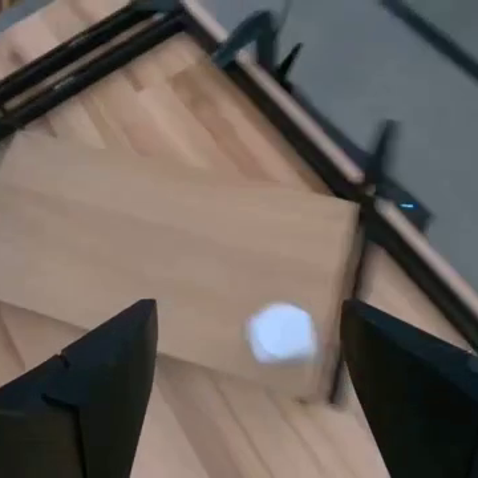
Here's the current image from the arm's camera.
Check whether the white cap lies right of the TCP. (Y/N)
Y.
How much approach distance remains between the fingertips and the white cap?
Roughly 0.187 metres.
